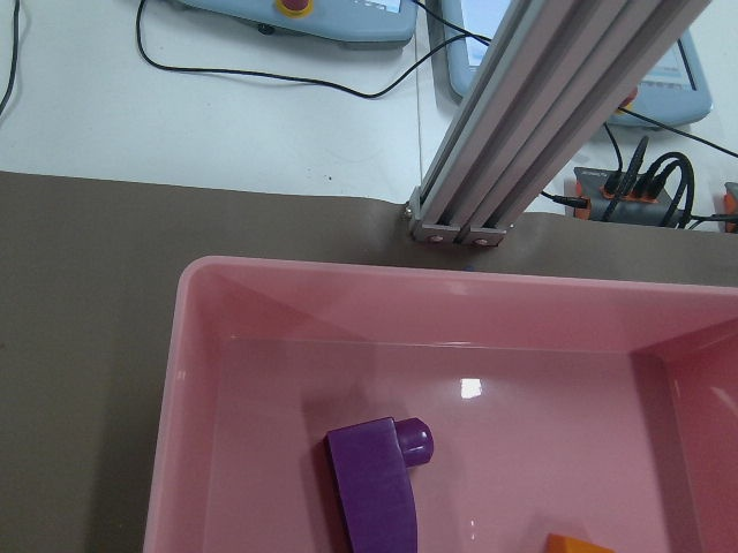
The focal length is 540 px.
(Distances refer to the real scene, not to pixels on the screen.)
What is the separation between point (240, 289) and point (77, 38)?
1.370ft

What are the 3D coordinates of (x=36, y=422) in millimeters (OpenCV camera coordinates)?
(-185, 79, 297)

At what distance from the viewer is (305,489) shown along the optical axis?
30.8 cm

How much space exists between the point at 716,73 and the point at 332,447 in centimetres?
67.8

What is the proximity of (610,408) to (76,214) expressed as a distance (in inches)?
14.68

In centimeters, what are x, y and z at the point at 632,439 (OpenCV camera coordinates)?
(17.3, 10.5, 35.2)

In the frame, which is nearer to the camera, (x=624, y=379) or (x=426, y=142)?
(x=624, y=379)

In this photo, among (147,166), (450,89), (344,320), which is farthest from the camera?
(450,89)

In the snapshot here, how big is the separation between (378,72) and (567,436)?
1.353ft

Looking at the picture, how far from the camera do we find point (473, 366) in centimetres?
35.2

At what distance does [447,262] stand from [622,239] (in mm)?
144

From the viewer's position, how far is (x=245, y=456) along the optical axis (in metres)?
0.309

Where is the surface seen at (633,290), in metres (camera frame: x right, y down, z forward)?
(0.138, 0.006, 0.279)

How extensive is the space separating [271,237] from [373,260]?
2.78 inches

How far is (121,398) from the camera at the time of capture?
31.0 cm

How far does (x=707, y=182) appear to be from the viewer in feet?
1.944

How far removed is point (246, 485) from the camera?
30.4 cm

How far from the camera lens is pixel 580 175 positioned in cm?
53.9

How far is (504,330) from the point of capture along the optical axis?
332 mm

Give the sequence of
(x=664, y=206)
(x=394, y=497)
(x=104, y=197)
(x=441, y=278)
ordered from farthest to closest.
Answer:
(x=664, y=206)
(x=104, y=197)
(x=394, y=497)
(x=441, y=278)

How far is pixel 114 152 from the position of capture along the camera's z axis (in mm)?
488

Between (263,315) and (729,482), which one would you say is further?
(729,482)

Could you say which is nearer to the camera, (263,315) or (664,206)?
(263,315)
